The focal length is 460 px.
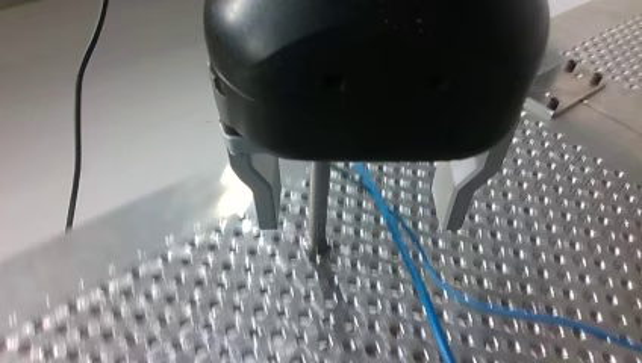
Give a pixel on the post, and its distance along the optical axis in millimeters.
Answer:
(318, 204), 281 millimeters

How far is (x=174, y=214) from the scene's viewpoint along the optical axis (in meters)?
0.339

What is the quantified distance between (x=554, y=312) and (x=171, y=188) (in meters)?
0.285

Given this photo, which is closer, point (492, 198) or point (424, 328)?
point (424, 328)

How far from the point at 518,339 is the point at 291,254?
0.154m

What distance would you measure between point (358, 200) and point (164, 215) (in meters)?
0.145

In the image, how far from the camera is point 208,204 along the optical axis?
1.136 feet

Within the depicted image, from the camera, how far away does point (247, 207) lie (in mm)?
346

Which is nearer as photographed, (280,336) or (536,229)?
(280,336)

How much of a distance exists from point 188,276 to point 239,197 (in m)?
0.075

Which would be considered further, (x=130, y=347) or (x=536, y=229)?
(x=536, y=229)

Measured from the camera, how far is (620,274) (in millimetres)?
319

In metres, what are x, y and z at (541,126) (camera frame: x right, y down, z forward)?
(0.200, -0.065, 0.429)

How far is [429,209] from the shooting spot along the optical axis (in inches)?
13.89

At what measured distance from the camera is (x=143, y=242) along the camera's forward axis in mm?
320

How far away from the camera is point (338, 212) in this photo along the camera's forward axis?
347 mm

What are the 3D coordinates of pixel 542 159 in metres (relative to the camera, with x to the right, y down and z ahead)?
(0.187, -0.031, 0.398)

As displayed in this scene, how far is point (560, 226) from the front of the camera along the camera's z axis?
13.66 inches
